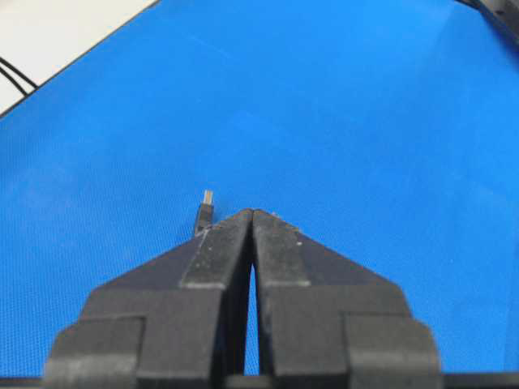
Which is closer: the surface at x=273, y=281, the plug at x=207, y=209?
The surface at x=273, y=281.

What is the depth value of the surface at x=326, y=239?
29.4 cm.

Determine whether the surface at x=205, y=194 is positioned at a distance of less than 15 cm from the camera. (Y/N)
N.

How much is the distance from the surface at x=45, y=62 to the plug at x=207, y=209?
15.6 cm.

